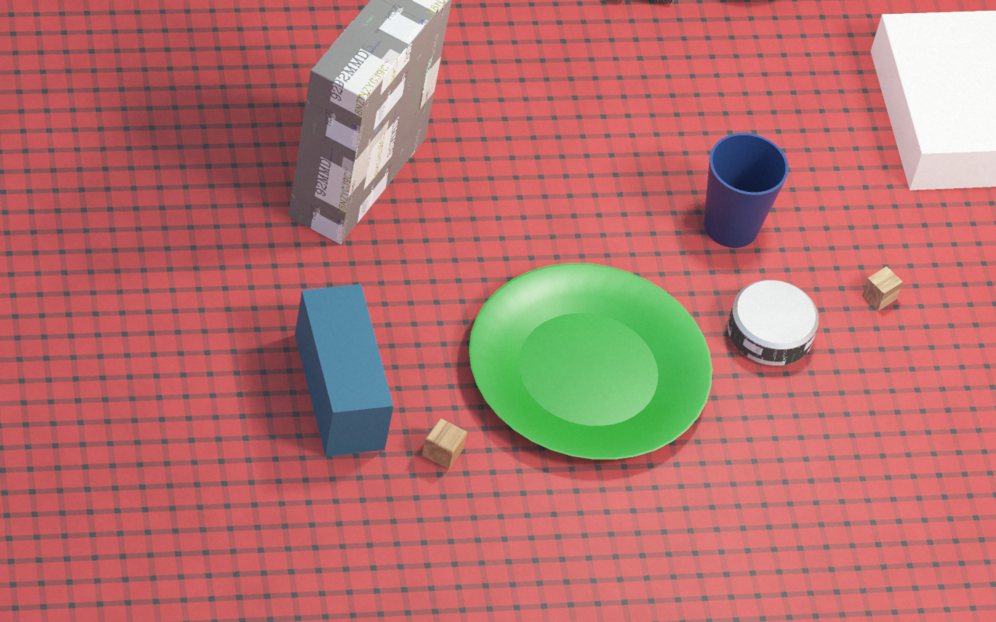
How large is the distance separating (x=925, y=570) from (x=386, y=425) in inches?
20.68

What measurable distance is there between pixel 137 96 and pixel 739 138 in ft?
1.966

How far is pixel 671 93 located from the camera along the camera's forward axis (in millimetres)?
4265

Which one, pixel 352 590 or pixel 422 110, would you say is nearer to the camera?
pixel 352 590

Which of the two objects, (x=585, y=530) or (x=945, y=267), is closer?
(x=585, y=530)

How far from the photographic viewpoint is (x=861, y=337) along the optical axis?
410.3cm

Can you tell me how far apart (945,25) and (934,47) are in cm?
3.5

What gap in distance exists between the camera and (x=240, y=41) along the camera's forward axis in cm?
422.9

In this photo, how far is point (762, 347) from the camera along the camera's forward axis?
4.043 metres

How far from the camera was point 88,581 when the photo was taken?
3.806 meters

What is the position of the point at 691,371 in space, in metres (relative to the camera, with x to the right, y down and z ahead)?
(0.186, 0.058, 4.031)

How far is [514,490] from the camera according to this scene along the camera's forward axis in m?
3.933

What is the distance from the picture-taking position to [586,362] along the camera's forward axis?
13.232ft

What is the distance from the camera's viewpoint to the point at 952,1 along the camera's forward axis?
4398mm

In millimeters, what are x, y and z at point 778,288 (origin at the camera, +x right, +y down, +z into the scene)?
(273, -22, 4082)

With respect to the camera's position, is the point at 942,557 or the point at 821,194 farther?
the point at 821,194

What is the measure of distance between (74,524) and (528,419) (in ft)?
1.465
